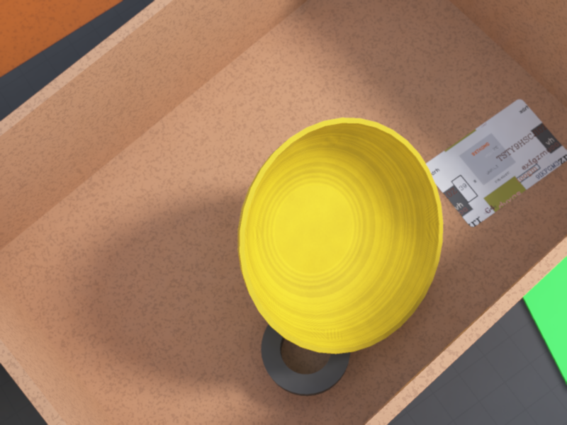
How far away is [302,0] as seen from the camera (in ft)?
1.963

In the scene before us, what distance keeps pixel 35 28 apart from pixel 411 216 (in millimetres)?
953

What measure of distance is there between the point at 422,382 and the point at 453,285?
142 mm

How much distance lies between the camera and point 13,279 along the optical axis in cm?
55.5

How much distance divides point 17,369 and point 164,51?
0.693ft

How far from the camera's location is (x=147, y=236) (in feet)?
1.836

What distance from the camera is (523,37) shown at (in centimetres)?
55.4

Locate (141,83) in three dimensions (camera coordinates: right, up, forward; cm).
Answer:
(-9.0, 8.2, 52.4)

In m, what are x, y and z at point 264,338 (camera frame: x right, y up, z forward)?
(-0.012, -0.079, 0.518)

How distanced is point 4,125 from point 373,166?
22.1 cm

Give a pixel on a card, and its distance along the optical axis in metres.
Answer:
(496, 162), 0.562 metres

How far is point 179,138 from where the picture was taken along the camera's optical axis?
0.578 m

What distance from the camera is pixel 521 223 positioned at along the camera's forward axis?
0.551m

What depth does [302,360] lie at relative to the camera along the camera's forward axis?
0.532 m

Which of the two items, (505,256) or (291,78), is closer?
(505,256)

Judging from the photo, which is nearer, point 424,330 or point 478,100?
point 424,330

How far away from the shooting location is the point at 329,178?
1.715 feet
